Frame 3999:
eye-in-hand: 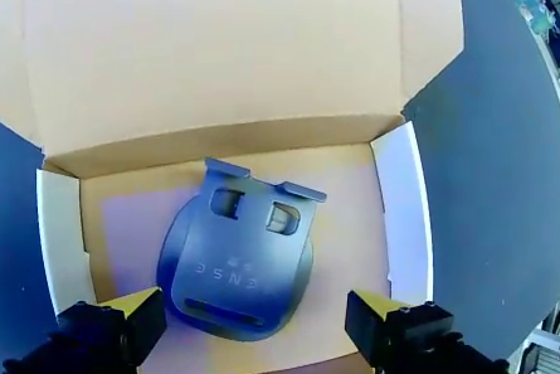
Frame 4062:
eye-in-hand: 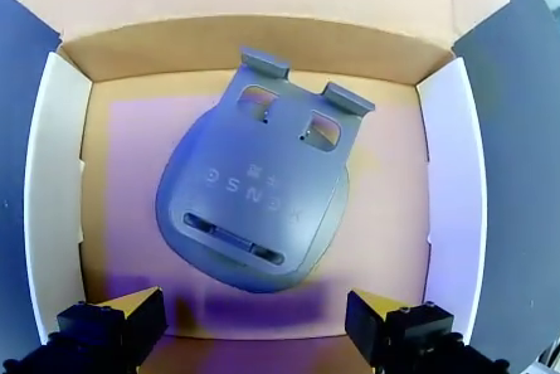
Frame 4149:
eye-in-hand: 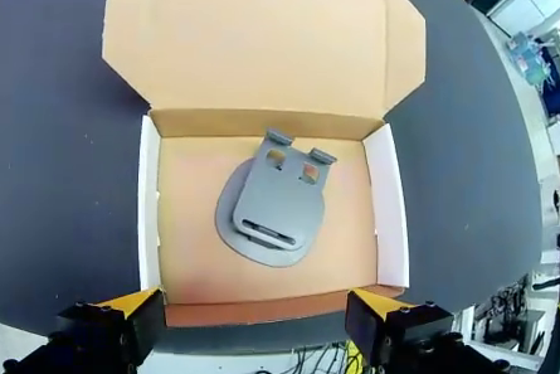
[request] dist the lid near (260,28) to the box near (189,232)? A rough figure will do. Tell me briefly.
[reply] Close to 0.16m.
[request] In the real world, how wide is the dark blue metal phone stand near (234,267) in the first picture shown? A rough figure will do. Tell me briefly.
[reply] Probably around 0.08m.
